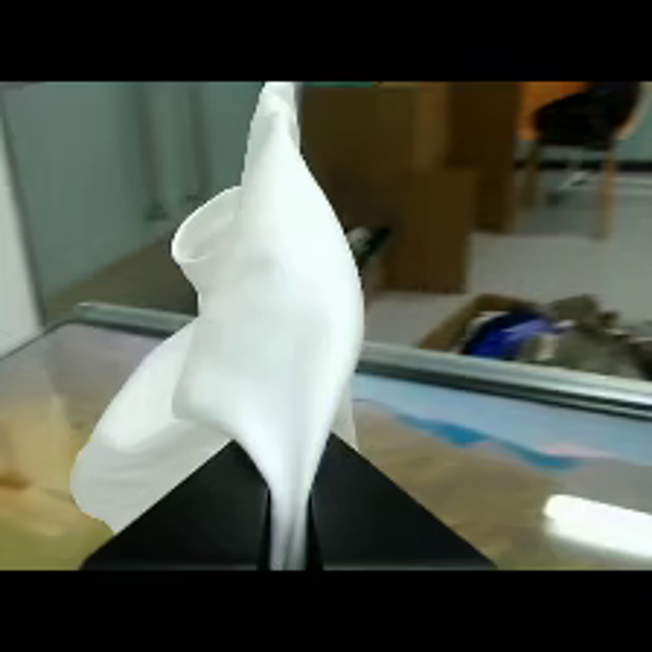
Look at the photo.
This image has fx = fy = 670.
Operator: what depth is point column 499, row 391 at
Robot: Point column 499, row 391 is at a depth of 107.0 cm.
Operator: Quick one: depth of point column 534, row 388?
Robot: Point column 534, row 388 has a depth from the camera of 105.0 cm.
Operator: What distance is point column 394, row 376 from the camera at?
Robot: Looking through the camera, point column 394, row 376 is about 114.8 cm away.
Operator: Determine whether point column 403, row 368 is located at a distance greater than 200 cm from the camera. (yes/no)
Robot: no
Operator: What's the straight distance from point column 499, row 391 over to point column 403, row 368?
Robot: The distance of point column 499, row 391 from point column 403, row 368 is about 16.3 cm.
